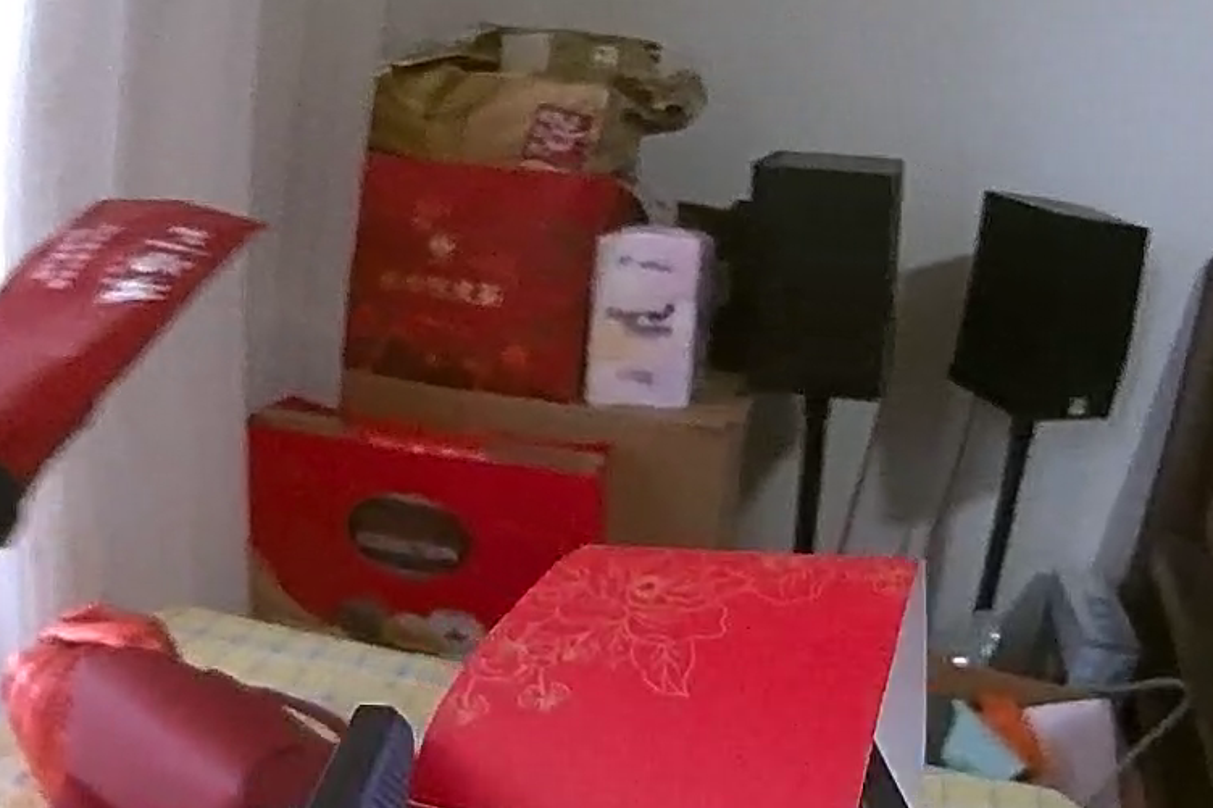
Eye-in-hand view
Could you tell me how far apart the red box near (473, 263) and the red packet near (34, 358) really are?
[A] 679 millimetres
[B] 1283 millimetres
A
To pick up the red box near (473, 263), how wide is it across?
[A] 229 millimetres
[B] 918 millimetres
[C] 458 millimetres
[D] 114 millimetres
A
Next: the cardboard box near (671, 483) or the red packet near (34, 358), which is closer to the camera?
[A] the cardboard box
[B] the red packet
B
